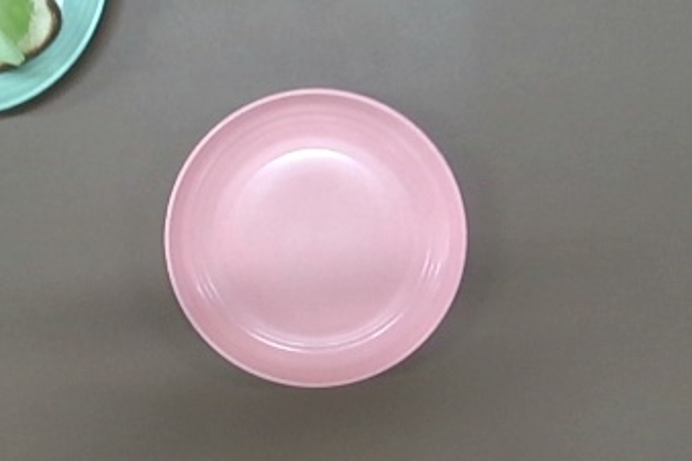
- Across, is the pink plate near column 317, row 237 bigger than 50 cm?
- nope
- What distance separates the pink plate near column 317, row 237 from the camera? (in centimeters) Answer in a sentence.
- It's roughly 54.0 cm from the lens.
